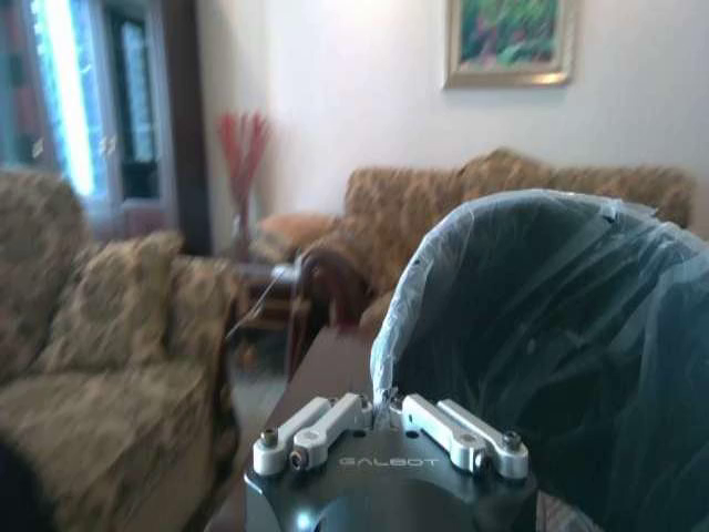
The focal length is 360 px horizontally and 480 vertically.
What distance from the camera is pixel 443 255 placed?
0.791ft

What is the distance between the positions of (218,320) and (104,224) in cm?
189.3

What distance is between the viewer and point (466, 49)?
2.444 metres

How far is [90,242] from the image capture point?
146.4 cm

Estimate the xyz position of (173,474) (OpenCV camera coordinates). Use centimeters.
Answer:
(-57.9, 49.1, 112.5)

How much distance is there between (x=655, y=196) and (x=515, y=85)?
972mm

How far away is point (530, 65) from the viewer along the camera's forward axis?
2401 millimetres

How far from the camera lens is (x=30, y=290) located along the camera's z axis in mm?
1276

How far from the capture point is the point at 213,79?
2.780 m

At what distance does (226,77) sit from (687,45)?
3.108 m

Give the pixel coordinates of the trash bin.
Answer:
(553, 354)

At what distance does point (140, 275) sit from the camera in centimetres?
129.1

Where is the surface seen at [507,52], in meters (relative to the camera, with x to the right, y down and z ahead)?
(1.011, -1.081, 2.410)

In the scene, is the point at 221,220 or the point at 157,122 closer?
the point at 157,122

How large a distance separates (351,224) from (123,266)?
1074mm

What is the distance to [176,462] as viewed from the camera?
44.45 inches

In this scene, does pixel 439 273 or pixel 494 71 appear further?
pixel 494 71

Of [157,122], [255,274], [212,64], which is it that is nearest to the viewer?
[255,274]
